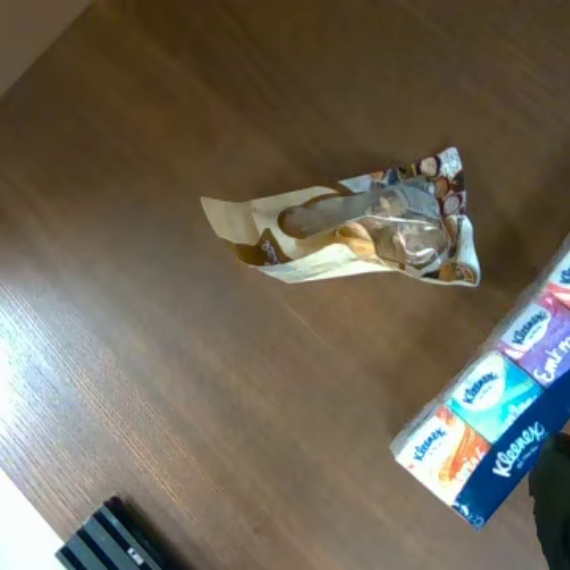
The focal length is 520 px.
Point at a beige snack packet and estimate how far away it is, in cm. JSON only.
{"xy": [377, 222], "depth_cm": 39.2}
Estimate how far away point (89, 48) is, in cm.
50.0
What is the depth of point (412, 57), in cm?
45.7
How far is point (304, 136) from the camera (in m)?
0.460
